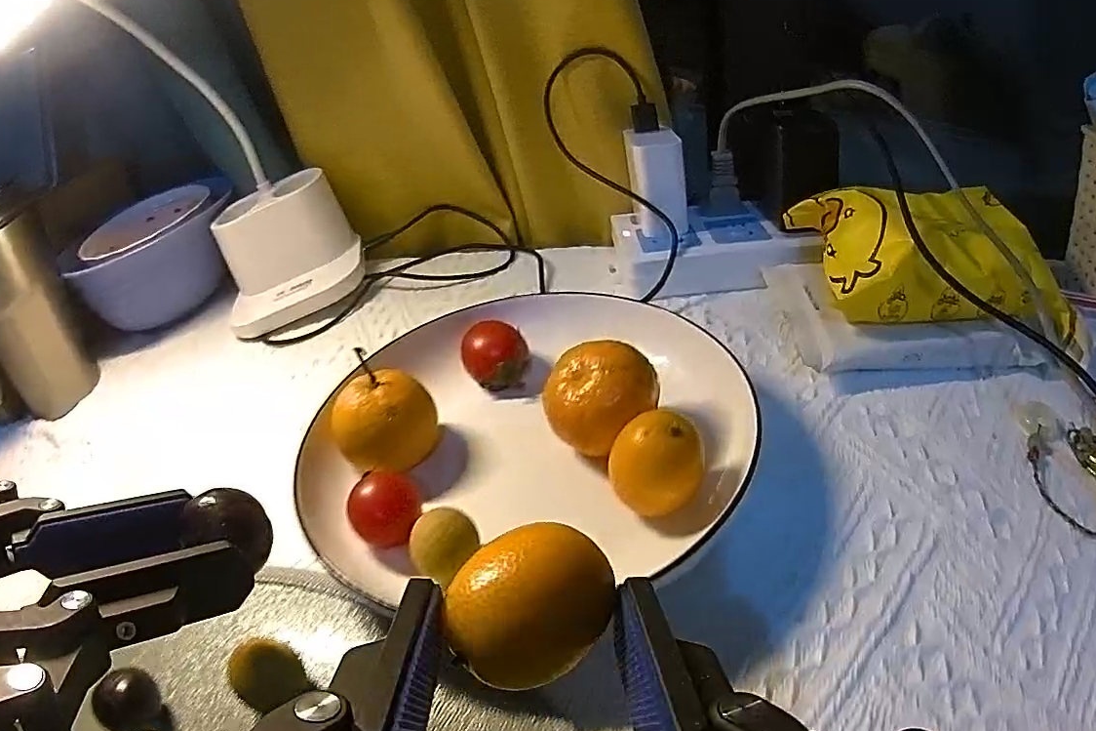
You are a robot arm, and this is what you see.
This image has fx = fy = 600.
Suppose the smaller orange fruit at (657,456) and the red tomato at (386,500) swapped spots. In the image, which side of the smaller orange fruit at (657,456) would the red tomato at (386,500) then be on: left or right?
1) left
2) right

2) right

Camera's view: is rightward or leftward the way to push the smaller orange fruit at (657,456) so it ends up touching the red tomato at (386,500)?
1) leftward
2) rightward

1) leftward

